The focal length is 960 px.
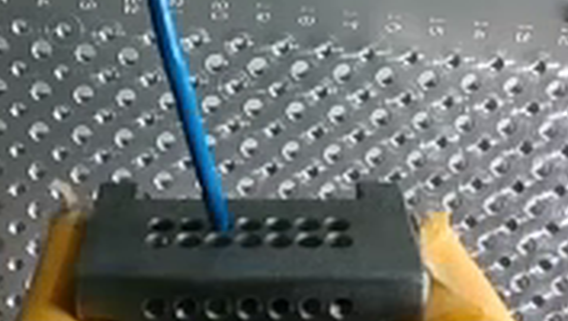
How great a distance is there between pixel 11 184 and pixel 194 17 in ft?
0.394

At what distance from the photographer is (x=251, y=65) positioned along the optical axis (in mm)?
447

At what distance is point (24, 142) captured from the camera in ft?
1.479

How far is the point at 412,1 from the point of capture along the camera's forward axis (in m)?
0.439

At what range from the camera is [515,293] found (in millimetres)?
495

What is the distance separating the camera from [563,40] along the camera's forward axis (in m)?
0.450

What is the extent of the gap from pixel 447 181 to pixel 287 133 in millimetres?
82

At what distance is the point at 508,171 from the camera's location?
472 millimetres

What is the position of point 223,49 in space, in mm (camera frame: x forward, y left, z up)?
(441, 28, 51)

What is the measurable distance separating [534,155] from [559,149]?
0.040 ft

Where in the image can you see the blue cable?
(165, 20)

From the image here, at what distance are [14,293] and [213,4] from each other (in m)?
0.176

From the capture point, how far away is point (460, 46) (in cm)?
44.8

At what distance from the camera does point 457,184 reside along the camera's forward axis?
1.550ft

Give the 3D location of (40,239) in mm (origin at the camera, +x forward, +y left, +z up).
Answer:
(469, 119, -38)
